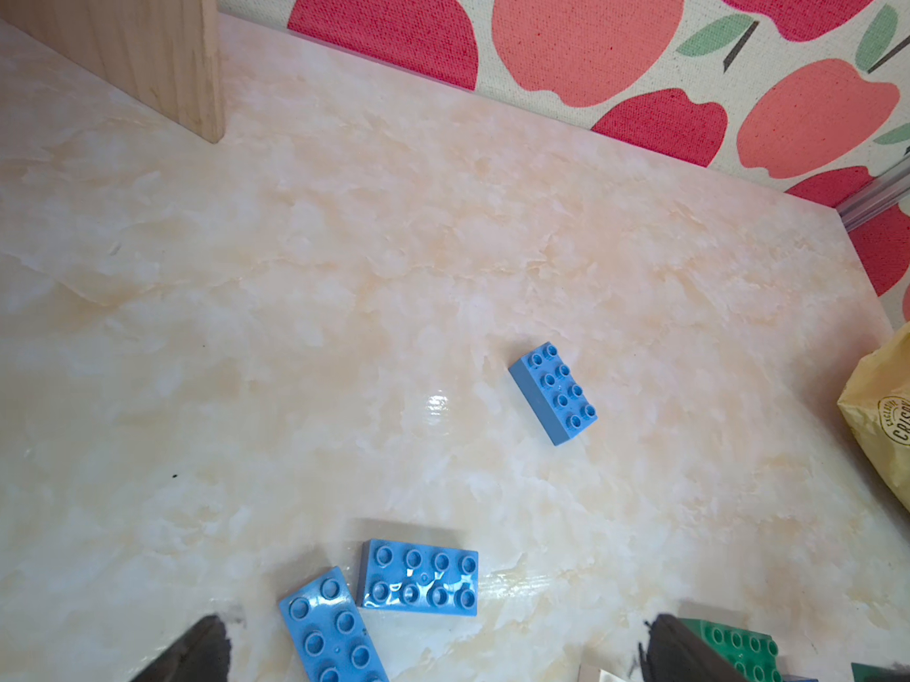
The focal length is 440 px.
Centering the tool tip on the blue brick seen at (341, 663) calls for a sideways translation of 0.048 metres to the left.
Measured in the wrist cam image, the blue brick seen at (341, 663)'s vertical distance from the end effector's aim line is 0.118 metres down.
The along-axis distance from the fingertips to the blue brick seen at (341, 663) works out to 0.069 metres.
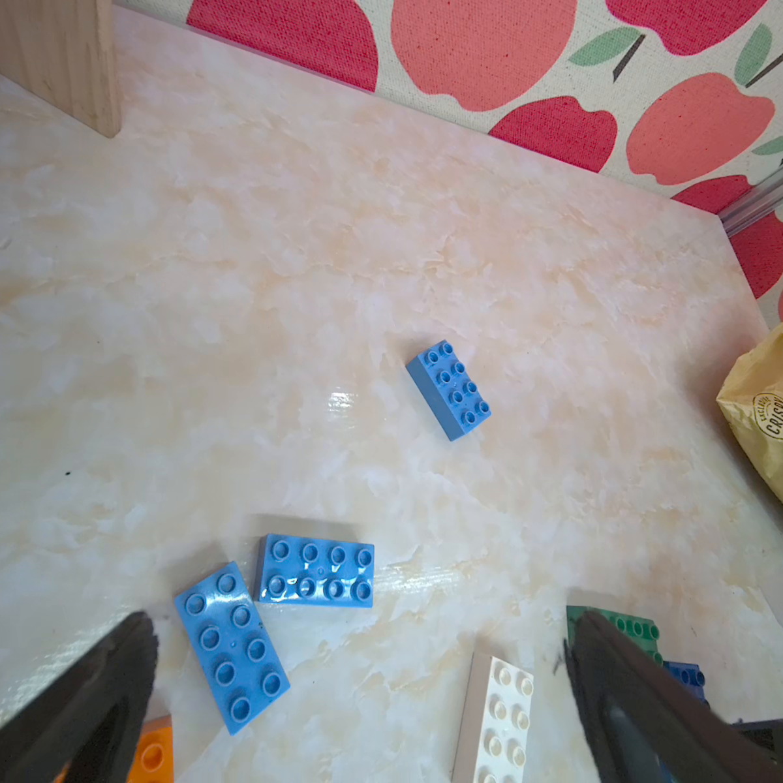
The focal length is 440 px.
Centering the tool tip on the blue brick seen at (246, 678) calls for a sideways translation of 0.058 metres to the left.
Measured in the wrist cam image, the blue brick seen at (246, 678)'s vertical distance from the end effector's aim line is 0.125 metres down.
The along-axis distance from the fingertips to the blue brick seen at (246, 678) works out to 0.065 metres.
